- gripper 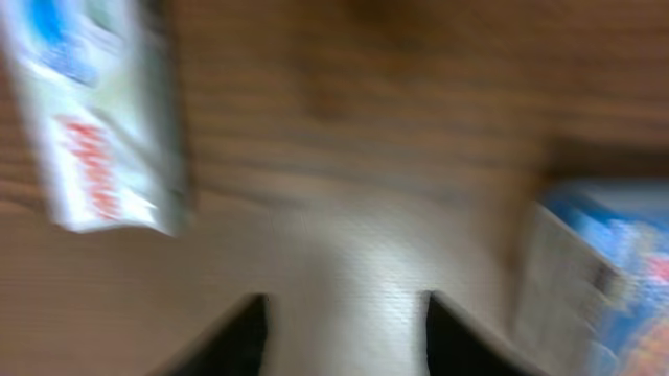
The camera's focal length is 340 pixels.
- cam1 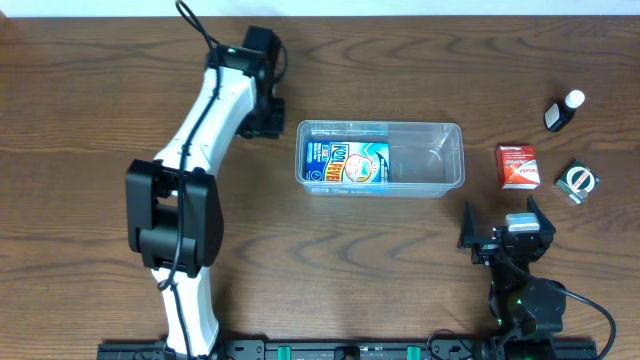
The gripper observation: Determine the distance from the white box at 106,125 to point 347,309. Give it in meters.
Measured point to point, the white box at 106,125 and point 347,309 are 0.149 m apart.

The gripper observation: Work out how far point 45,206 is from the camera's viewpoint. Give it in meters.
The distance from the camera to point 45,206 is 0.184 m.

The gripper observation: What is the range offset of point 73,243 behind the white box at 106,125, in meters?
Along the depth axis, point 73,243 lies beyond the white box at 106,125 by 0.058 m.

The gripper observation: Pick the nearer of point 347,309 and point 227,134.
Between point 347,309 and point 227,134, the one that comes first in depth is point 227,134.

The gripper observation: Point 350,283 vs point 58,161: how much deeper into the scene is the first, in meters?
Subtracting the depth of point 58,161 from that of point 350,283 gives 0.050 m.

